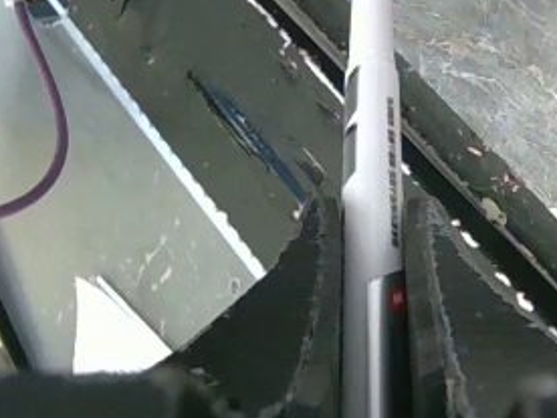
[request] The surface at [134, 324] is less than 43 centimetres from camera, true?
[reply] no
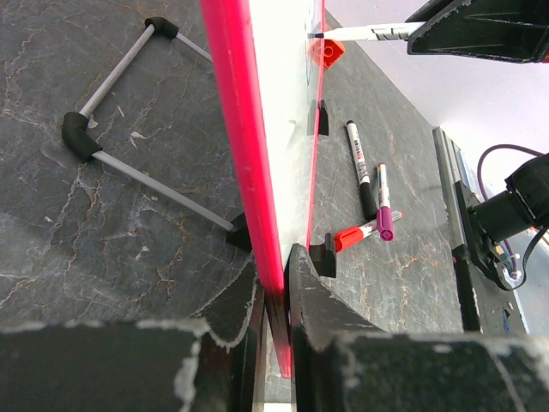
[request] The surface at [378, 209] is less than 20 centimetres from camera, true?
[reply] no
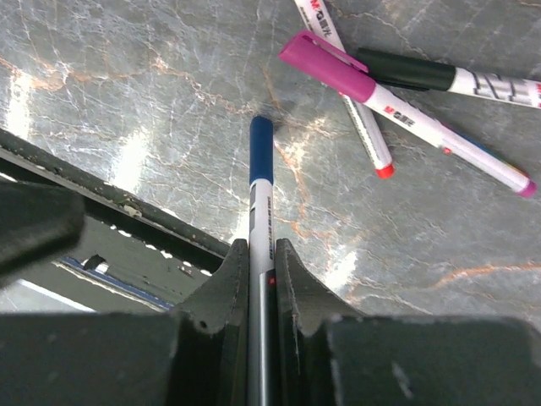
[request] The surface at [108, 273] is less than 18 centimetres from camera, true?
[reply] no
